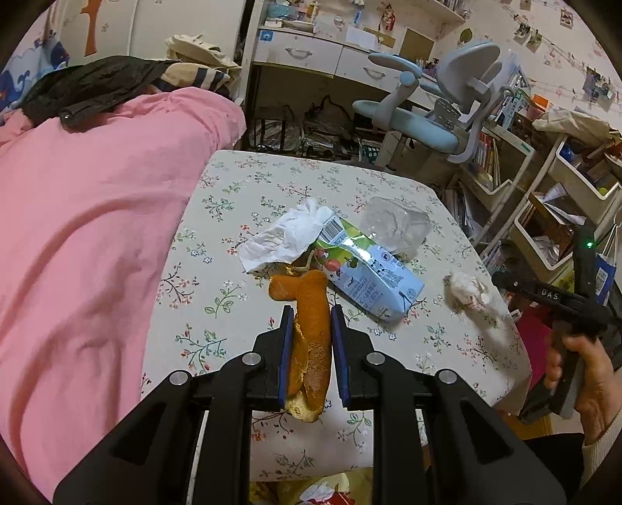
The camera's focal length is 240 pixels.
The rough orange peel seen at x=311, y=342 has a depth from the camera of 0.10 m.
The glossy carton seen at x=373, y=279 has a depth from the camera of 0.23 m.
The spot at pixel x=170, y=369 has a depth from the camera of 0.16 m.
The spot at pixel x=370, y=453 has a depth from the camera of 0.14 m.
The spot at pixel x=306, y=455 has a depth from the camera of 0.13 m.
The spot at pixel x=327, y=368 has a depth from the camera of 0.09 m.
